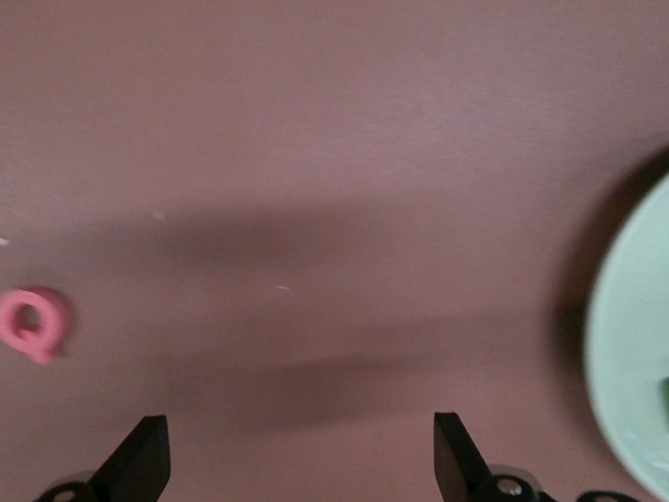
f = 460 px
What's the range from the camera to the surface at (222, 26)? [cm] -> 20.7cm.
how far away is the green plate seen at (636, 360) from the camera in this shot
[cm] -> 22.1cm.
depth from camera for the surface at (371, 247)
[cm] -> 22.1cm.
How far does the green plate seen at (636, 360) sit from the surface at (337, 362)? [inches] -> 5.7in.
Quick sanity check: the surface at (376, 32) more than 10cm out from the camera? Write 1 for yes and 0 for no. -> 1
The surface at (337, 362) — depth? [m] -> 0.230m.
